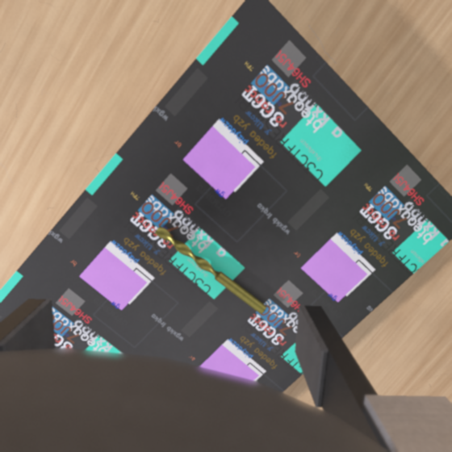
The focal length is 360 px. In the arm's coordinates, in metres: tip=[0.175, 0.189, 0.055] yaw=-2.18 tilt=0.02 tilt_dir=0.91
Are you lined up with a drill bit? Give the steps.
Drill bit: pixel (210, 269)
Where the gripper would land: (190, 272)
Offset right in the image ≈ 0.008 m
Offset up in the image ≈ 0.003 m
Image right, in the arm's axes = (cos(yaw), sin(yaw)) = (cos(-2.18), sin(-2.18)) = (-0.572, -0.820)
Image up, in the arm's axes = (-sin(yaw), cos(yaw)) = (0.820, -0.572)
Move = offset right × image right + offset up × image up = 0.008 × (-0.572, -0.820) + 0.003 × (0.820, -0.572) = (-0.002, -0.008) m
New position = tip + move = (0.175, 0.189) + (-0.002, -0.008) = (0.173, 0.181) m
Distance to move = √((-0.002)² + (-0.008)²) = 0.008 m
Lined up (within 0.02 m)? 0.008 < 0.02, so yes
